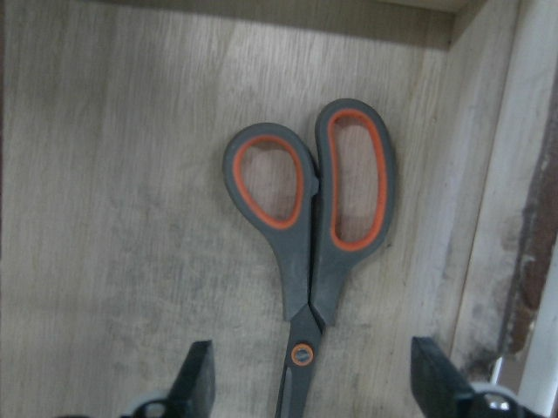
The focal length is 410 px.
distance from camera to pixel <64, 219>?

192 mm

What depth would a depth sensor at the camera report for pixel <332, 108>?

181 mm

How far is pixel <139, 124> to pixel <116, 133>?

11 mm

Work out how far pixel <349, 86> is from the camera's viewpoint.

186 mm

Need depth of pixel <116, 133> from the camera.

187 mm

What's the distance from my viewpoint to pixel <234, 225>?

194 mm

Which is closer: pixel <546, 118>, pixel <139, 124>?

pixel <546, 118>

